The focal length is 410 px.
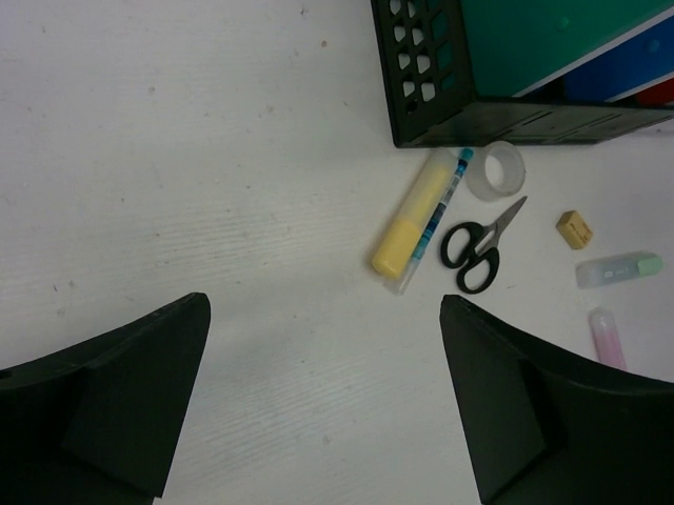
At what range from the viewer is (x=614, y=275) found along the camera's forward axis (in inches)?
15.71

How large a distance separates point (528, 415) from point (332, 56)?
29.0cm

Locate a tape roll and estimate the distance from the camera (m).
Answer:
(496, 170), 0.354 m

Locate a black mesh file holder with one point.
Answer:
[421, 74]

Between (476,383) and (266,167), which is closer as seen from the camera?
(476,383)

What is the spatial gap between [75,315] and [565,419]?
242 millimetres

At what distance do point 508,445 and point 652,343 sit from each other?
0.453 meters

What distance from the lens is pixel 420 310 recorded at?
31.7 cm

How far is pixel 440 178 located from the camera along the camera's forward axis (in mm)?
319

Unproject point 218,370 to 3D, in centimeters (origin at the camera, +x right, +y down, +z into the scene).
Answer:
(-7.5, 7.0, 25.3)

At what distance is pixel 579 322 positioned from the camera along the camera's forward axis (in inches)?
15.35

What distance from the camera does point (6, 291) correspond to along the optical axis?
0.214 m

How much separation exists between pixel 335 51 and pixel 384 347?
0.224 metres

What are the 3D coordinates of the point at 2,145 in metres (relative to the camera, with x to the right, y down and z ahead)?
(-0.181, -0.060, 0.218)

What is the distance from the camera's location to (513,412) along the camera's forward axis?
9.0 centimetres

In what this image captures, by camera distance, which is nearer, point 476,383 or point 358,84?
point 476,383

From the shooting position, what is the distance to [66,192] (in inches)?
8.98

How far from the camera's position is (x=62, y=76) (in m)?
0.232

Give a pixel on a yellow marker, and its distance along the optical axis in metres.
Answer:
(413,226), 0.302 metres
